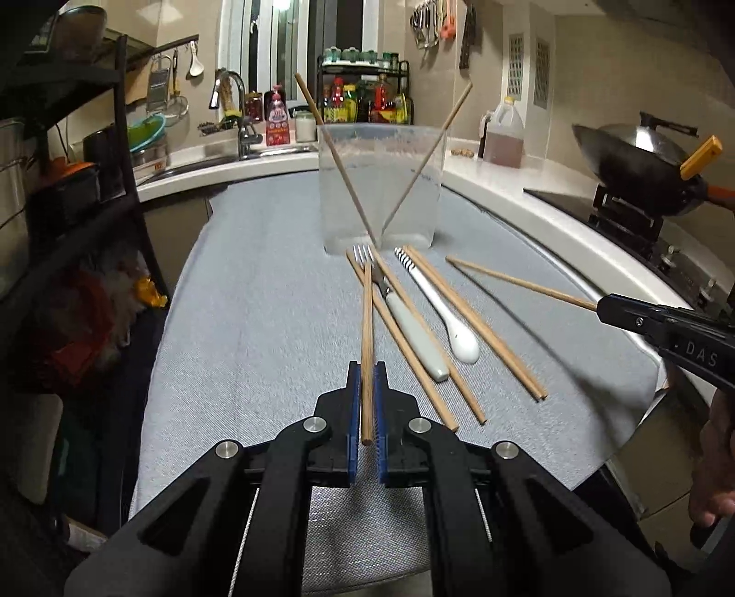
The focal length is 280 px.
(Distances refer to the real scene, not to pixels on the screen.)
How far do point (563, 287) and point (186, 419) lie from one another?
405 mm

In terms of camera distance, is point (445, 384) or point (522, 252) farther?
point (522, 252)

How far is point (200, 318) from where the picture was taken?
0.234 m

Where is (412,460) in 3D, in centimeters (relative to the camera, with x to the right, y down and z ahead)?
(1.2, 4.3, 6.6)

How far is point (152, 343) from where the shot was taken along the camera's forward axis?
2.023ft

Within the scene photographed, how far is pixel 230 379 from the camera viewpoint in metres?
0.182

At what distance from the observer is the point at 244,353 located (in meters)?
0.204

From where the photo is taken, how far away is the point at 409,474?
6.2 cm

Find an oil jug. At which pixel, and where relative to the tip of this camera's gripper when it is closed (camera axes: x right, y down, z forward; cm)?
[503, 133], offset (43.1, -55.9, 57.8)

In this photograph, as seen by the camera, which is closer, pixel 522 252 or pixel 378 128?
pixel 378 128

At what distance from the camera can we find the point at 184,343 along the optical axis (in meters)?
0.206

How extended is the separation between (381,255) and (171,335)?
24.9 centimetres

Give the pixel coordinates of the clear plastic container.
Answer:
[381, 183]

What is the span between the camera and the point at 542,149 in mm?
806

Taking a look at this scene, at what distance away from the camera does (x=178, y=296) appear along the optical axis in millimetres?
265

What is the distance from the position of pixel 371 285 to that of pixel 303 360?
0.109m

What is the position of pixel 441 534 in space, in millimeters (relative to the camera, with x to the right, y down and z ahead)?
(15, 48, 41)

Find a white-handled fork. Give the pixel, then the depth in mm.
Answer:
(404, 317), 233 mm

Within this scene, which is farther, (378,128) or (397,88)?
(397,88)

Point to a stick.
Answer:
(519, 282)

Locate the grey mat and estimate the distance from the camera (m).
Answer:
(257, 321), 0.234 m

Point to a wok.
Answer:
(638, 160)

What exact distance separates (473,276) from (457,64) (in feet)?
2.919
